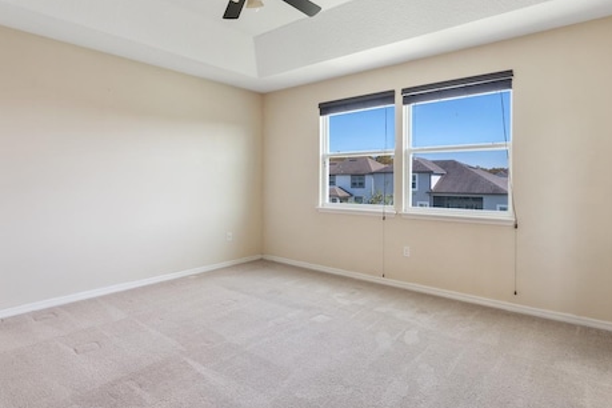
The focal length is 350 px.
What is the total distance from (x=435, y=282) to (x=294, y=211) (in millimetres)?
2178

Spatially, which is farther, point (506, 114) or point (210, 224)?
point (210, 224)

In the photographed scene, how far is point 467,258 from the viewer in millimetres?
3418

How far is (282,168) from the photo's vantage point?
517 cm

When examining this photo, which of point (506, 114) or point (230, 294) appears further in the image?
point (230, 294)

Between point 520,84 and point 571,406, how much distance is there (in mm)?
2527

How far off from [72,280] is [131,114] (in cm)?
182

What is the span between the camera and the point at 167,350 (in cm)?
265

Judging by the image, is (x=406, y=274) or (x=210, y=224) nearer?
(x=406, y=274)

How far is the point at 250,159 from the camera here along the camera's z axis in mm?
5223

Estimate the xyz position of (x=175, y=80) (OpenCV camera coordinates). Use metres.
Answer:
(-1.58, -1.53, 4.30)

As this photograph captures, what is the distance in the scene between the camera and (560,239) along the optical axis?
9.44 feet

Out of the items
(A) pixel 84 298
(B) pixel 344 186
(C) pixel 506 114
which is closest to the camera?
(C) pixel 506 114

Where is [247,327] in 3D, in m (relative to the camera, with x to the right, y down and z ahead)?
(-0.46, 1.00, 3.00)

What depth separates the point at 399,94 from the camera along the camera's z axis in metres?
3.82

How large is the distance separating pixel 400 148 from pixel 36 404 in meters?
3.55

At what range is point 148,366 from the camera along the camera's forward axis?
2.44 m

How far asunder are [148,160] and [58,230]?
111 centimetres

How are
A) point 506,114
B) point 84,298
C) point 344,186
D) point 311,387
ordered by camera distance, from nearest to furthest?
point 311,387 → point 506,114 → point 84,298 → point 344,186

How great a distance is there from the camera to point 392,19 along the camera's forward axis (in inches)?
118

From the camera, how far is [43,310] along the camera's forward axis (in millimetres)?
3477

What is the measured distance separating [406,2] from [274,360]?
118 inches

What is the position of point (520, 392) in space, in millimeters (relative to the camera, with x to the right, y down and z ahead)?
(1232, 1068, 1985)
